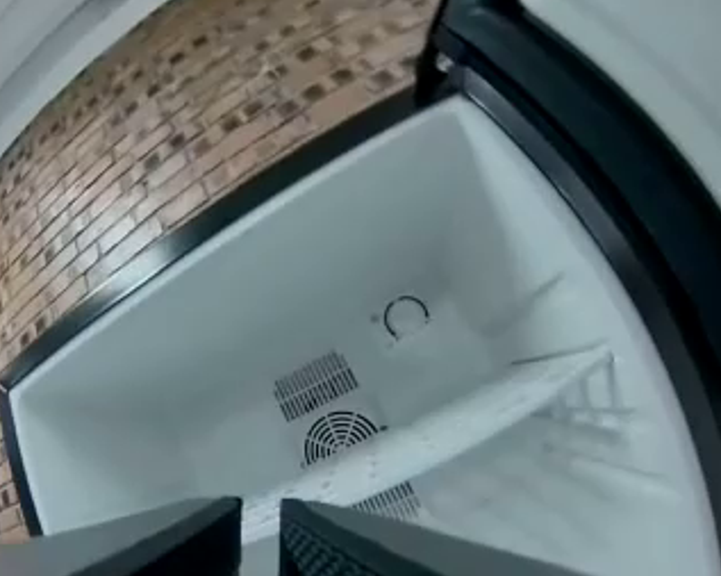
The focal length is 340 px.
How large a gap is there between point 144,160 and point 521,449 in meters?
0.88

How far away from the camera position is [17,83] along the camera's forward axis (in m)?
0.94

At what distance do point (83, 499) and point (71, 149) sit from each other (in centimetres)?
102.6

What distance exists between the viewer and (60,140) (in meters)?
0.77

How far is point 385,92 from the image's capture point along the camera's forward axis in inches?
25.76

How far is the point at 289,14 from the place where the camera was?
0.76 meters

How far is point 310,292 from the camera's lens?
0.28m

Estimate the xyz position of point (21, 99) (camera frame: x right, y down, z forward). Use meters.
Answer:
(-1.318, -0.874, 0.908)

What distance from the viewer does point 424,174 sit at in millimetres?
217

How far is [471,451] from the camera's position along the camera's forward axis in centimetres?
32.4

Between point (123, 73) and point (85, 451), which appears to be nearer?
point (85, 451)

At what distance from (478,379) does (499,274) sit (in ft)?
0.44

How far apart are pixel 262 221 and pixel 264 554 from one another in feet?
1.15

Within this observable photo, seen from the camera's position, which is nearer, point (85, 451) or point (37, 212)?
point (85, 451)

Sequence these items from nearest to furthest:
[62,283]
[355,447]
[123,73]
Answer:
[355,447] < [62,283] < [123,73]

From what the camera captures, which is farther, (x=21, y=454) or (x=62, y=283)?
(x=62, y=283)

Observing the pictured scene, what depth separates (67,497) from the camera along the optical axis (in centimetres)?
15.9

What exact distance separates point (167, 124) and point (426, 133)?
0.77 m

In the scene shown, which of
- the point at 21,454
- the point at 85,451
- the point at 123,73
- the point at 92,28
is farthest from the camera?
the point at 92,28

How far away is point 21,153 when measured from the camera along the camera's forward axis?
2.614 ft

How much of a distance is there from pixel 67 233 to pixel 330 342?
0.79 metres

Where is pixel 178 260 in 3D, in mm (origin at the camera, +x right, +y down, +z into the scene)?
(-103, -18, 180)

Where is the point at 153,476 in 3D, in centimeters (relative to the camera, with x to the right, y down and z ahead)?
(-19.2, 18.3, 25.8)
